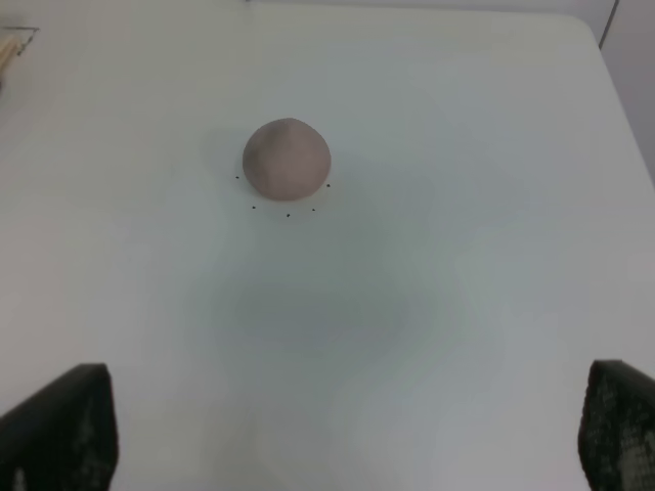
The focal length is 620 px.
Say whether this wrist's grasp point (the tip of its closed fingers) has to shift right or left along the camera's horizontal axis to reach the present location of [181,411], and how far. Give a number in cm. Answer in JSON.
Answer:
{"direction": "left", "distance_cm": 9.6}

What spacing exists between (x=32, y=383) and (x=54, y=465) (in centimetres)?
33.7

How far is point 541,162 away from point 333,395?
29.1cm

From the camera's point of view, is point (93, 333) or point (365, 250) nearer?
point (93, 333)

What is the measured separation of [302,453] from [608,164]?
371 mm

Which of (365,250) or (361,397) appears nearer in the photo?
(361,397)

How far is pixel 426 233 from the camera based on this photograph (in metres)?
0.495

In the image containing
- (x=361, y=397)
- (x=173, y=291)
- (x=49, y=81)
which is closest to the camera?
(x=361, y=397)

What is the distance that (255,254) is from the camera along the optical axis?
47.8 cm

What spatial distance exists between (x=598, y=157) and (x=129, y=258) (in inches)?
16.06

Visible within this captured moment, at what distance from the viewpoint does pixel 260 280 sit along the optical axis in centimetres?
46.2

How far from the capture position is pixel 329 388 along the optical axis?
1.338 feet

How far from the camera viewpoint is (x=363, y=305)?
1.477ft

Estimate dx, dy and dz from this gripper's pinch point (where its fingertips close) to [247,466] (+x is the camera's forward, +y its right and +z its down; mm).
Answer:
(254, -52, 102)

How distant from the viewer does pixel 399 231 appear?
0.496 meters

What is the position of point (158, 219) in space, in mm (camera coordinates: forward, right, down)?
(498, -137, -22)

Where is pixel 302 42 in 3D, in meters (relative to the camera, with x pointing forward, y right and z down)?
(0.661, -0.029, -0.216)

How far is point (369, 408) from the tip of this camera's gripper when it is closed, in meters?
0.290

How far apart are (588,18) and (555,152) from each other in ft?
0.832

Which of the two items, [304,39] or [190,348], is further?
[304,39]

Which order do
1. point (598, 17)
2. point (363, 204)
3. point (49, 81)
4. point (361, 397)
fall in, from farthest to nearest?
point (598, 17) > point (49, 81) > point (363, 204) > point (361, 397)

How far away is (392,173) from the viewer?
538 mm

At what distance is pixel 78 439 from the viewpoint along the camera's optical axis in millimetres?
113

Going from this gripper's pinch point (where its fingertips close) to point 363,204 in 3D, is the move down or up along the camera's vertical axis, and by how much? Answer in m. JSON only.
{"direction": "up", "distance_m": 0.065}

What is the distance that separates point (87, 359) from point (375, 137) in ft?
1.005

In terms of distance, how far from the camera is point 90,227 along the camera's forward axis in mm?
491

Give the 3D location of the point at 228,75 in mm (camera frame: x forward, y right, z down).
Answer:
(621, -100, -170)
